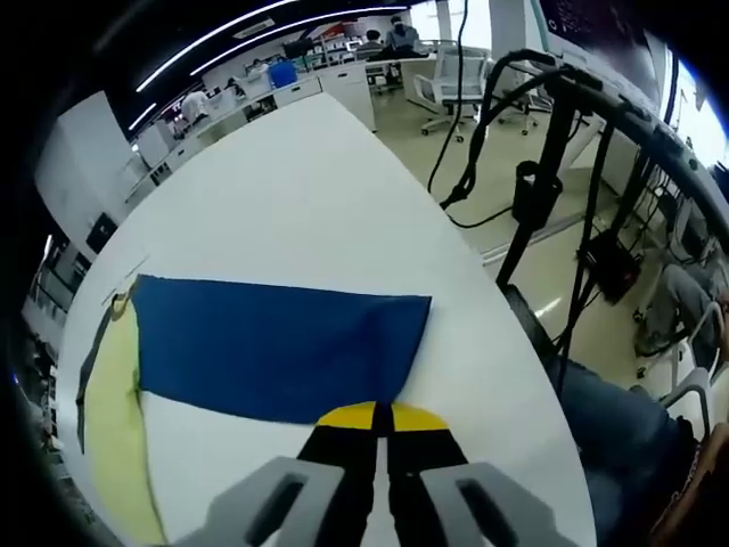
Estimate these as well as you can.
(1) Of the two, the spot at (x=420, y=89) and the spot at (x=363, y=298), which is closest to the camera?
Solution: The spot at (x=363, y=298).
(2) How far is the spot at (x=283, y=298) away from the spot at (x=402, y=95)?
Solution: 13.4 ft.
(3) Need depth of the spot at (x=508, y=112) from the camera.
Solution: 6.3 ft.
(4) In this image, which is closer: the spot at (x=283, y=298) or the spot at (x=402, y=95)?
Solution: The spot at (x=283, y=298).
(5) Find the depth of the spot at (x=472, y=201).
Solution: 4.2 ft.
(6) Does the spot at (x=313, y=340) sit beyond the 0.4 ft mark from the camera?
Solution: Yes.
